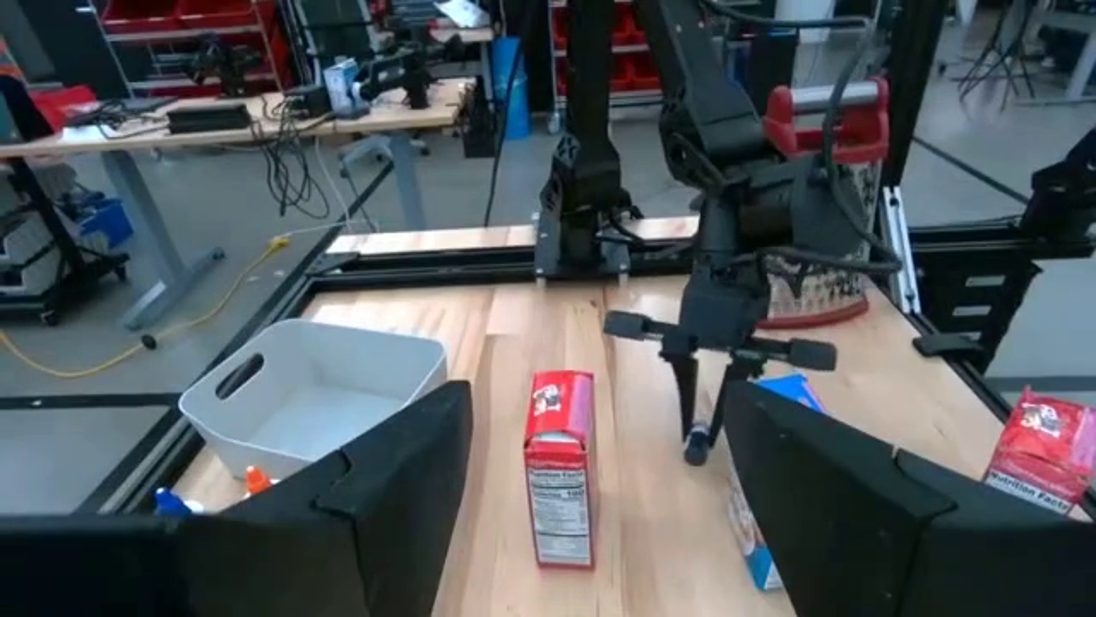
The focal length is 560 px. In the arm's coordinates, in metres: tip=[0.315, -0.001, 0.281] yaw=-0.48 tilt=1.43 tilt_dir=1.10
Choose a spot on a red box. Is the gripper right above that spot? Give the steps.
Red box: at (560, 463)
Where the gripper would land: below the picture
Offset right in the picture ≈ -0.016 m
Offset up in the picture ≈ 0.161 m
Picture right, in the arm's axes = (cos(yaw), sin(yaw)) = (cos(-0.48), sin(-0.48)) = (0.887, -0.462)
Picture up, in the arm's axes = (-sin(yaw), cos(yaw)) = (0.462, 0.887)
Move = offset right × picture right + offset up × picture up = -0.016 × (0.887, -0.462) + 0.161 × (0.462, 0.887) = (0.060, 0.150) m
Target = tip + move = (0.315, -0.001) + (0.060, 0.150) = (0.375, 0.149) m
Distance to move = √(0.060² + 0.150²) = 0.162 m
Lined up (within 0.02 m)? 0.162 ≥ 0.02, so no
